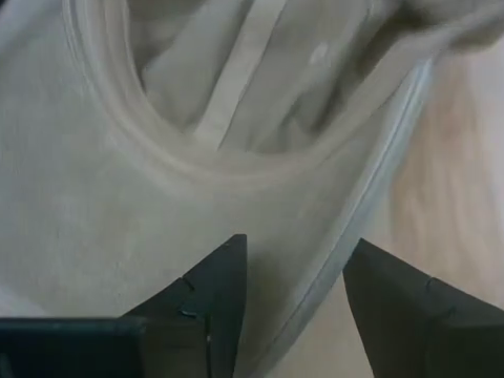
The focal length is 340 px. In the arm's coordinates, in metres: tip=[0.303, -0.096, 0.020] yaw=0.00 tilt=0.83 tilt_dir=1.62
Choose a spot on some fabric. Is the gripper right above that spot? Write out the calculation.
Fabric: at (154, 126)
Going straight down, the gripper lands at: (297, 251)
Error right in the picture ≈ -0.058 m
Error up in the picture ≈ 0.057 m
Picture right, in the arm's axes = (cos(yaw), sin(yaw)) = (cos(0.00), sin(0.00)) = (1.000, 0.000)
Picture up, in the arm's axes = (-sin(yaw), cos(yaw)) = (0.000, 1.000)
Move = error right × picture right + error up × picture up = -0.058 × (1.000, 0.000) + 0.057 × (0.000, 1.000) = (-0.058, 0.057) m
New position = tip + move = (0.303, -0.096) + (-0.058, 0.057) = (0.245, -0.039) m
Length of the move = √((-0.058)² + 0.057²) = 0.081 m
Lined up (within 0.02 m)? 0.081 ≥ 0.02, so no
